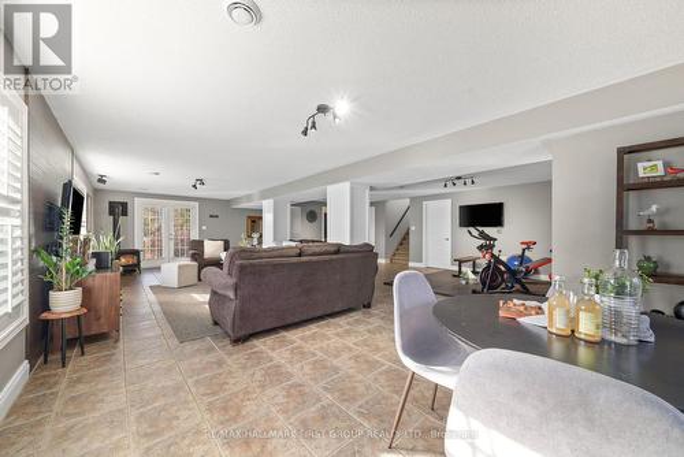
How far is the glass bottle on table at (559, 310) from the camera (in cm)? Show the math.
Opposite edges: (559, 275), (558, 335)
Physical span ≈ 22.8 cm
Span in the image = √((559 - 558)² + (335 - 275)²) = 60 px
Focal length ≈ 270 px
Depth = focal length × physical span / span in the image = 270 × 22.8 / 60 = 102.6 cm
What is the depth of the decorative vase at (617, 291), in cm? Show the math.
Opposite edges: (620, 248), (620, 344)
Physical span ≈ 34.6 cm
Span in the image = 344 - 248 = 96 px
Depth = focal length × physical span / span in the image = 270 × 34.6 / 96 = 97.3 cm
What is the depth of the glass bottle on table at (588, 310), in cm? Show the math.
Opposite edges: (588, 277), (587, 341)
Physical span ≈ 23.1 cm
Span in the image = √((588 - 587)² + (341 - 277)²) = 64 px
Depth = focal length × physical span / span in the image = 270 × 23.1 / 64 = 97.5 cm
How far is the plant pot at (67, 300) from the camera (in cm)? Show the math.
Opposite edges: (48, 299), (82, 299)
Physical span ≈ 27.1 cm
Span in the image = 82 - 48 = 34 px
Depth = focal length × physical span / span in the image = 270 × 27.1 / 34 = 215.2 cm
